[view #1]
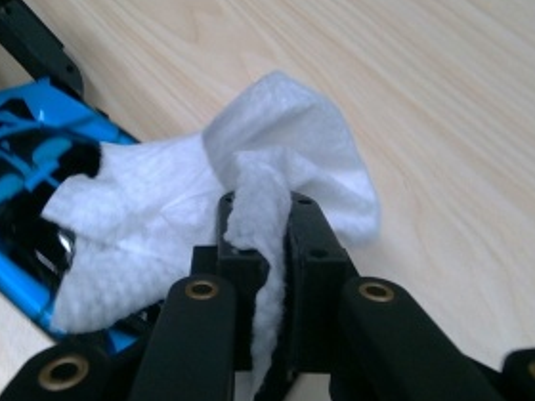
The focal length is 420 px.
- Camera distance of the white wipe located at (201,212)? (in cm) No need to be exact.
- Around 9 cm.
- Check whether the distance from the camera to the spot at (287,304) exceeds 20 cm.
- No.
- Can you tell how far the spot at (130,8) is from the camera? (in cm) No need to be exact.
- Around 20 cm.
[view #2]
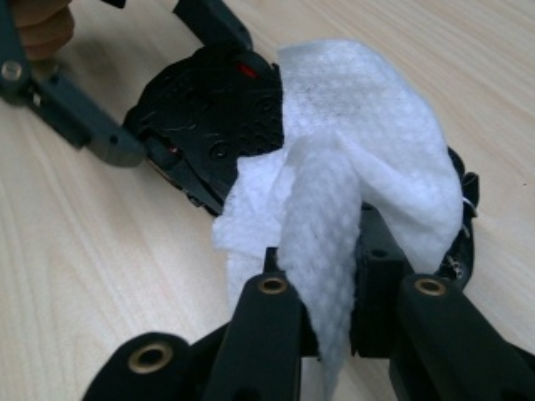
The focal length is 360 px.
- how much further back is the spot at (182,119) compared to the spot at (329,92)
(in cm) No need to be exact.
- Around 6 cm.
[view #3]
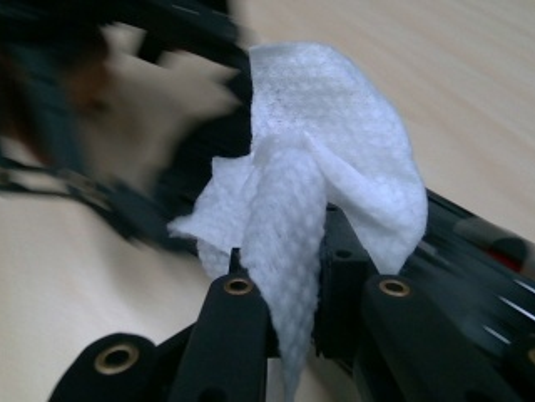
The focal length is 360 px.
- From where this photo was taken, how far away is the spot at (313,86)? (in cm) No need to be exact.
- Around 9 cm.
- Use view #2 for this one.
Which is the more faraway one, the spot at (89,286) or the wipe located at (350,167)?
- The spot at (89,286).
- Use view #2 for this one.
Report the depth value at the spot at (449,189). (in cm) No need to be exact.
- Around 9 cm.
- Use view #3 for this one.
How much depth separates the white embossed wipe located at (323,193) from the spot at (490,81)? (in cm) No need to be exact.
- Around 12 cm.
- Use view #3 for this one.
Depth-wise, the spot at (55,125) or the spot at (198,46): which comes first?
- The spot at (55,125).
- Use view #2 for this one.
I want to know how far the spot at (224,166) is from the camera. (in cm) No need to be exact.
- Around 14 cm.
